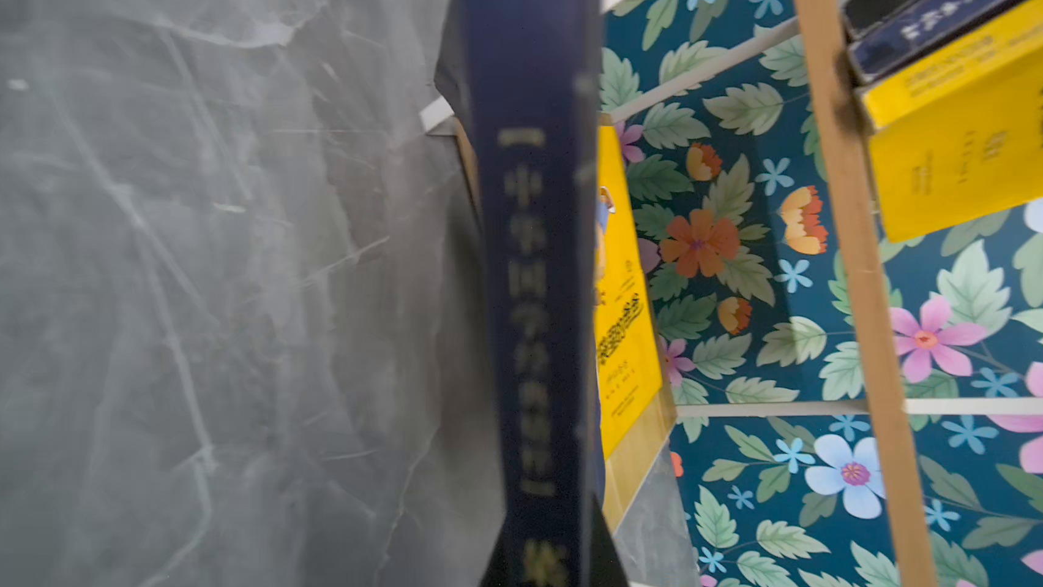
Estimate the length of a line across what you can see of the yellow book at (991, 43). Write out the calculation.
Actual size ≈ 1.2 cm
Edge pixels: (982, 25), (1003, 67)
Apparent size = sqrt((1003 - 982)^2 + (67 - 25)^2) = 47 px
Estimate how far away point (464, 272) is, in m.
0.265
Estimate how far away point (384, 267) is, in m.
0.220
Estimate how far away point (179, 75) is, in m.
0.160
